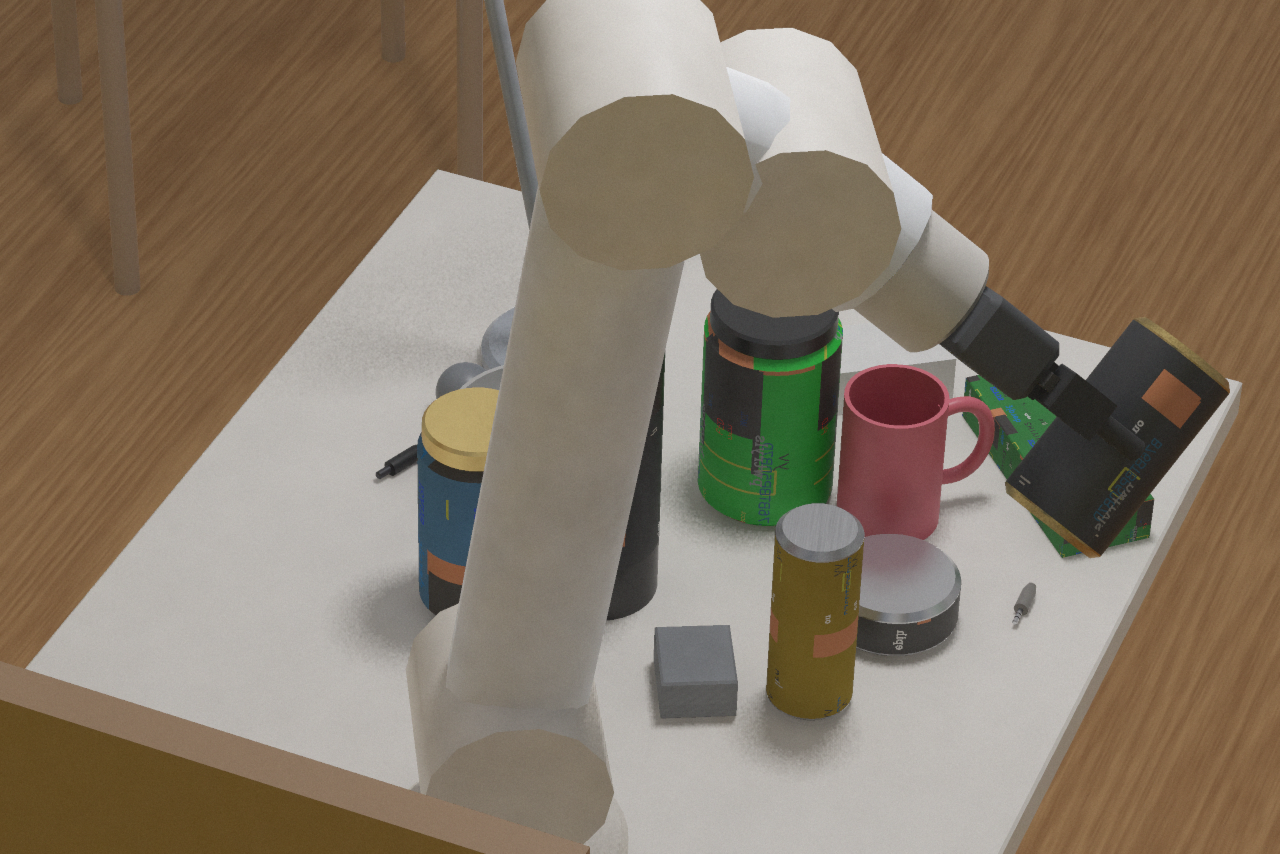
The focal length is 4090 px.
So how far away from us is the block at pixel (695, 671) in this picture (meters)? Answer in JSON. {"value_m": 2.48}
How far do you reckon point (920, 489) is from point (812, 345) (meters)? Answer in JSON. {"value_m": 0.12}
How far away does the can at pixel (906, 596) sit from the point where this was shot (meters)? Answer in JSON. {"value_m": 2.53}
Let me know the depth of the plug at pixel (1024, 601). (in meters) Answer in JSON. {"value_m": 2.57}
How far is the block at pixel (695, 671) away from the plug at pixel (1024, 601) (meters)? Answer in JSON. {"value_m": 0.23}
